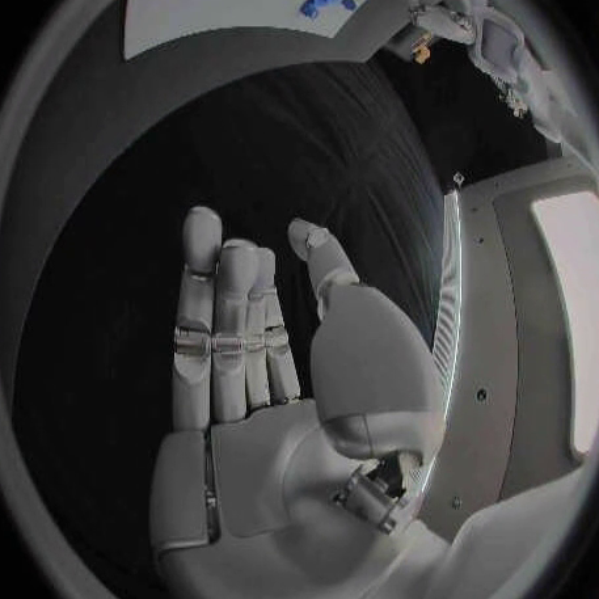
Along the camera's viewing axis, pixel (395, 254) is 108.3 cm out.
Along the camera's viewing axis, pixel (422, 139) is 187.8 cm out.
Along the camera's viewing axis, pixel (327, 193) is 79.5 cm out.
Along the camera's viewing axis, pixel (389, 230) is 106.8 cm out.
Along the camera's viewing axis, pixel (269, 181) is 62.9 cm out.
